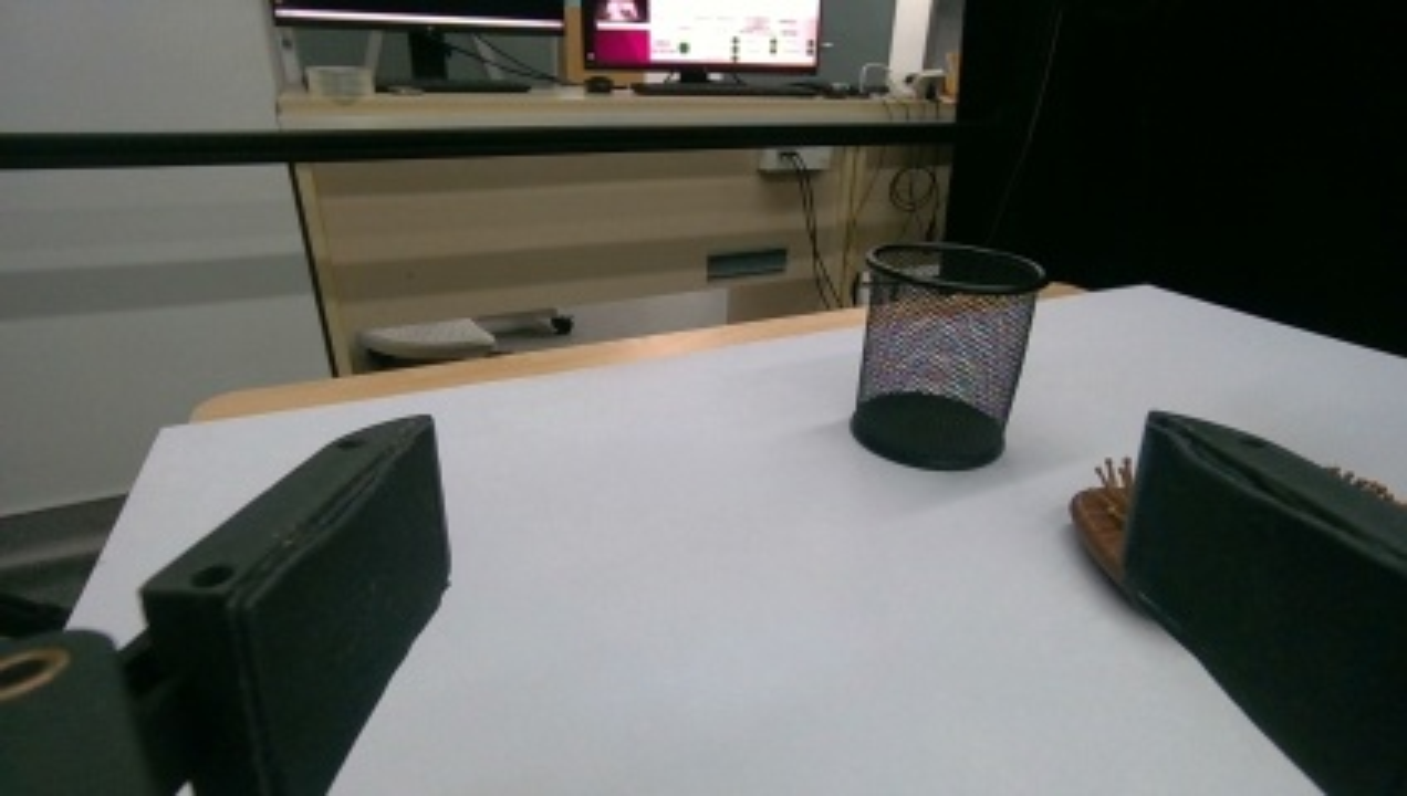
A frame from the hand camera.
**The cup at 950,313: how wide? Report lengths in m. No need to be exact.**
0.08 m.

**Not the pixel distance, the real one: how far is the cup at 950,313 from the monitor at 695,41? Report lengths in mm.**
1636 mm.

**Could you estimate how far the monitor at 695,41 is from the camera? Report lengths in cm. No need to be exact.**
174 cm.

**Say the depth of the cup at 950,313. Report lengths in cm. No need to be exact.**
34 cm.

